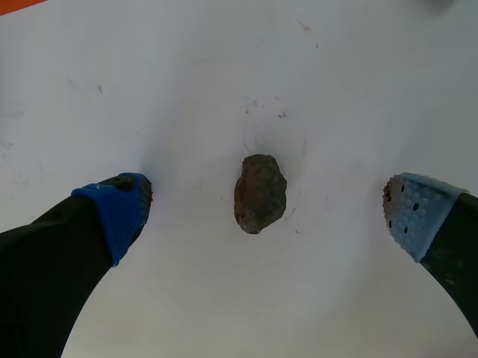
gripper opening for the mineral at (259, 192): 1.9 cm.
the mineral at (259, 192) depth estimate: 10.3 cm.
